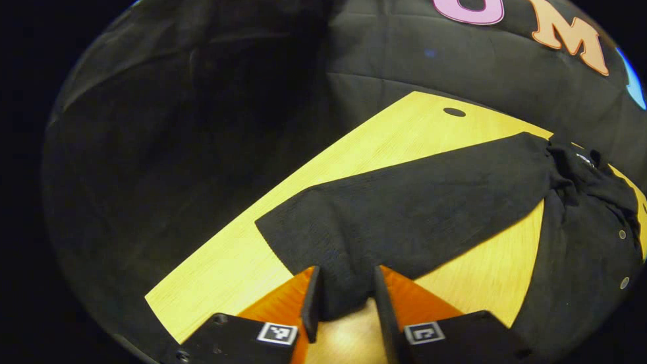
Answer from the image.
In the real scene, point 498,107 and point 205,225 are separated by 95.3 cm, point to point.
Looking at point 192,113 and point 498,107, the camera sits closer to point 192,113.
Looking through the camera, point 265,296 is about 9.2 cm away.
